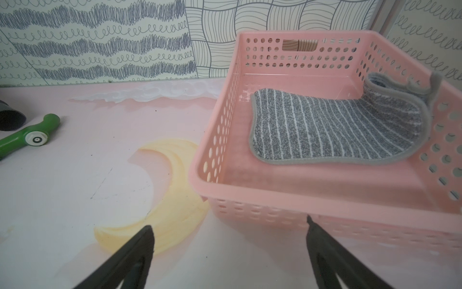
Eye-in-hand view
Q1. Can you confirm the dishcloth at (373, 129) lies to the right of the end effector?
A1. yes

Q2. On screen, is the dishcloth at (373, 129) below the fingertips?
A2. No.

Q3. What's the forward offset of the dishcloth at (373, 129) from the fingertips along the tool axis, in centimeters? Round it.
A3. Close to 14cm.

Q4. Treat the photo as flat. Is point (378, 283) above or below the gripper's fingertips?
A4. In the photo, point (378, 283) is below the gripper's fingertips.

